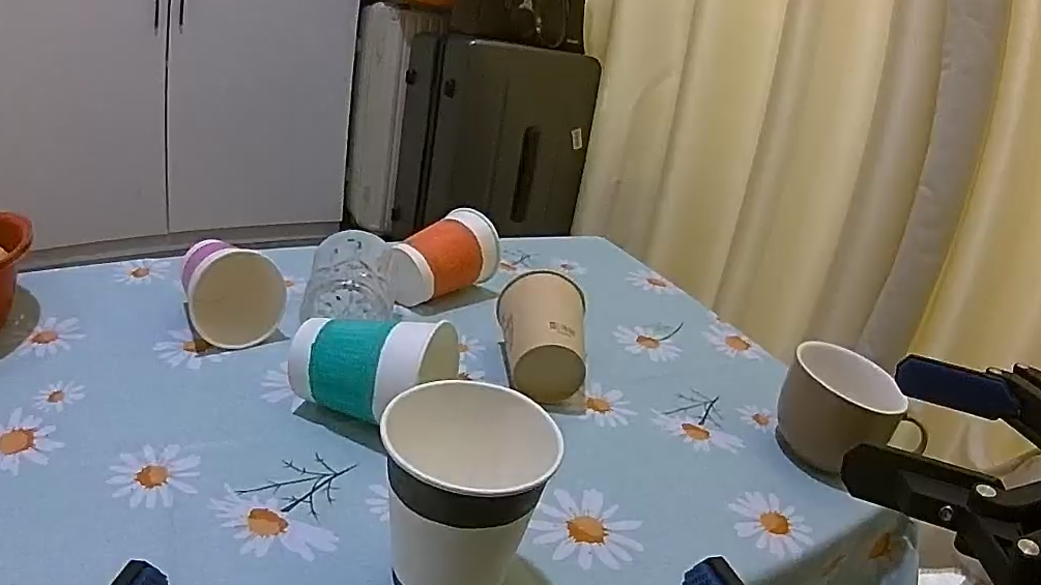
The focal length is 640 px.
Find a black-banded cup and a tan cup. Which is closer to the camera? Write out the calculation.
Black-banded cup: at (475, 450), depth ~ 28.2 cm
Tan cup: at (544, 306), depth ~ 44.9 cm
Comparison: 28.2 < 44.9
Answer: black-banded cup
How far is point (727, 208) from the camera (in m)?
1.16
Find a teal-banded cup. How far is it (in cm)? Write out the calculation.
Position in the image: (349, 367)
Edge pixels: (371, 421), (375, 321)
Size in pixels = sqrt((375 - 371)**2 + (421 - 321)**2) = 100 px
Real size ~ 6.0 cm
Depth = focal length * real size / size in pixels = 640 * 6.0 / 100 = 38.4 cm
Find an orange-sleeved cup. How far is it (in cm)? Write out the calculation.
Position in the image: (453, 255)
Edge pixels: (431, 224), (455, 291)
Size in pixels = sqrt((455 - 431)**2 + (291 - 224)**2) = 71 px
Real size ~ 6.3 cm
Depth = focal length * real size / size in pixels = 640 * 6.3 / 71 = 56.8 cm
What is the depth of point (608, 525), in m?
0.35
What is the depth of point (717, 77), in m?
1.07
